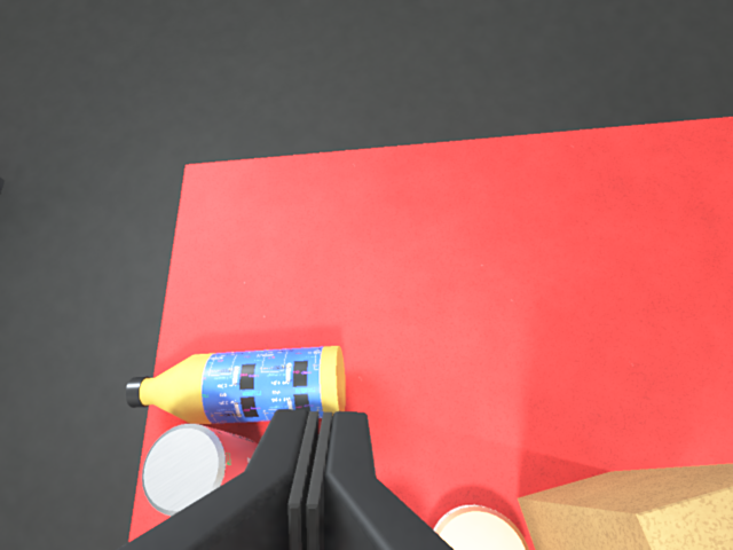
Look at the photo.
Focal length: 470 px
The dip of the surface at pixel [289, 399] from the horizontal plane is 36°.
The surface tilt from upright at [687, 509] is 90°.
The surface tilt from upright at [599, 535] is 0°.
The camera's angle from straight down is 25°.
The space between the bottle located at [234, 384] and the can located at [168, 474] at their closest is 1 centimeter.
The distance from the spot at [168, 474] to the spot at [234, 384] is 10 centimeters.
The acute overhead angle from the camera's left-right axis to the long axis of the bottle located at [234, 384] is 2°.
